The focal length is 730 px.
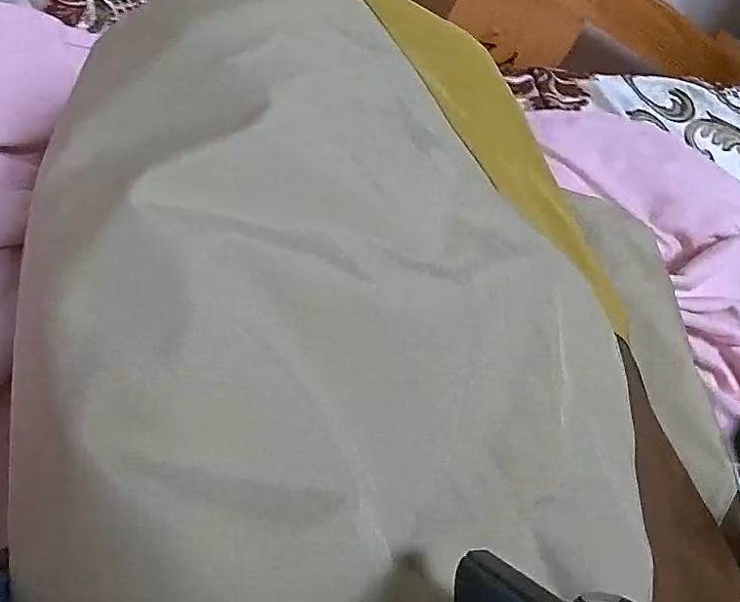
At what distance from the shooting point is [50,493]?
0.112 meters

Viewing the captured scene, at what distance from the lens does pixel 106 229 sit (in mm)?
131

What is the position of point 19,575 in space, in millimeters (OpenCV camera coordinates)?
(-60, 47, 109)

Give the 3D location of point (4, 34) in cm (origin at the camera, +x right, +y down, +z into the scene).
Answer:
(-15.6, -12.3, 28.0)

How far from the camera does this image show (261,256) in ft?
0.459

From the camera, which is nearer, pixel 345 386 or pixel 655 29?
pixel 345 386

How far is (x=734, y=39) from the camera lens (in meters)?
0.622

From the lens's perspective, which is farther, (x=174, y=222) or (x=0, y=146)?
(x=0, y=146)

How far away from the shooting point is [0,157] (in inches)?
9.27

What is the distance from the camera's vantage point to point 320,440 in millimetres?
128

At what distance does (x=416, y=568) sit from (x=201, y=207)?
0.079 m

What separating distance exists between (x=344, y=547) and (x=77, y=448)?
49 mm

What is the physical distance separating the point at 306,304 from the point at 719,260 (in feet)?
1.154

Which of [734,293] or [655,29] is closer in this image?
[734,293]

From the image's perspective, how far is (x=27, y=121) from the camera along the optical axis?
25.4 centimetres

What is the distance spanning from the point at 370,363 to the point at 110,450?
0.174 feet

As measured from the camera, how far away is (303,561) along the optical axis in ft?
0.380
